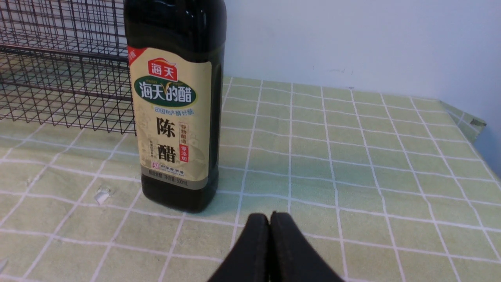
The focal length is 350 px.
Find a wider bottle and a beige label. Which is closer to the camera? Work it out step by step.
Wider bottle: pixel (174, 28), depth ~ 23.4 cm
Beige label: pixel (169, 79), depth ~ 25.8 cm
Depths: 23.4 < 25.8
Closer: wider bottle
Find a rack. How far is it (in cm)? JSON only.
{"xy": [65, 83], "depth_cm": 51.1}
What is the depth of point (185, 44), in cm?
23.9
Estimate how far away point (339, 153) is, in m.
0.45
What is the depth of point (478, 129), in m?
0.59
